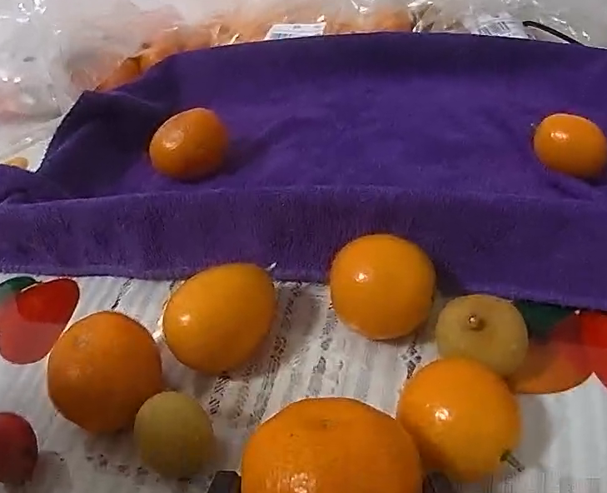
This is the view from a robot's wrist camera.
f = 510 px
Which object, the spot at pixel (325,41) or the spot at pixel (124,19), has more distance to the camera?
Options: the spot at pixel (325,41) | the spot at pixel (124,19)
the spot at pixel (124,19)
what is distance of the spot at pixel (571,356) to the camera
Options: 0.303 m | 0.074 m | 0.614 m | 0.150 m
0.150 m
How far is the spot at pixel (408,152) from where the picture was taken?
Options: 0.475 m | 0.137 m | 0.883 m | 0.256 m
0.256 m
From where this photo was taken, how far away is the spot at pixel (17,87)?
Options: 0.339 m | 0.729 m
0.339 m
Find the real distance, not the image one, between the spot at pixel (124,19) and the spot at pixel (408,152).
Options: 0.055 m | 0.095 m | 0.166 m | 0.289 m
0.289 m
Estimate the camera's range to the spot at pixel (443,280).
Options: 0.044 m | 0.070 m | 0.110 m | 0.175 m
0.175 m
